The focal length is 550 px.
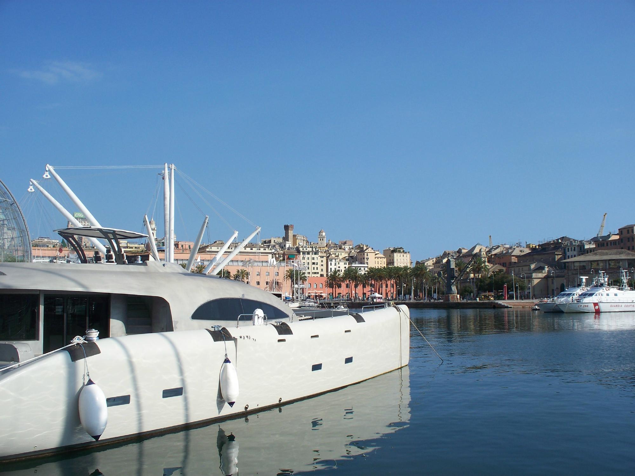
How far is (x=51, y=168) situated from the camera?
31.1 meters

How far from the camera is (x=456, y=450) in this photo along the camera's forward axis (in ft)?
36.2

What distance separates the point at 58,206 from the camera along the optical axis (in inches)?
1154

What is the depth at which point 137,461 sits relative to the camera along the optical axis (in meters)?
10.2

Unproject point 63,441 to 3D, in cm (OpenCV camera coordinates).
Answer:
(-465, 373, 1003)

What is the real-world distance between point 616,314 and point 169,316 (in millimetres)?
75276

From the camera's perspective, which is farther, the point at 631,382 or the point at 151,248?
the point at 151,248

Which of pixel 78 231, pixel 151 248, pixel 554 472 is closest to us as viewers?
pixel 554 472

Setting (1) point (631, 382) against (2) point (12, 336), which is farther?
(1) point (631, 382)

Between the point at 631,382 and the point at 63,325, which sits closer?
the point at 63,325

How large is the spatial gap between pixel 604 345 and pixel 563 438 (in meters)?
21.9

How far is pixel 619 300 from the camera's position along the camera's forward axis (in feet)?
253

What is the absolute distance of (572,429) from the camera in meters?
12.6

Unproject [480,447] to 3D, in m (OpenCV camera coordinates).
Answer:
(3.34, 4.30, 11.20)

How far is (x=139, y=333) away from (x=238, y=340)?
8.23 feet

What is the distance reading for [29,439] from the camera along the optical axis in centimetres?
962

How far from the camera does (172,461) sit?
1025 centimetres

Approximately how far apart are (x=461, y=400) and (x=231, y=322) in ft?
22.7

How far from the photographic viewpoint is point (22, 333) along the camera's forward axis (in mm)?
11984

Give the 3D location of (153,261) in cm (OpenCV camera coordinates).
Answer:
(-465, 66, 1555)

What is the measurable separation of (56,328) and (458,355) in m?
19.4

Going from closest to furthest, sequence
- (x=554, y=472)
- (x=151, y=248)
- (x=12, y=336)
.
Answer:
(x=554, y=472)
(x=12, y=336)
(x=151, y=248)

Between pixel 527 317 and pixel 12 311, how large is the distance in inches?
2649
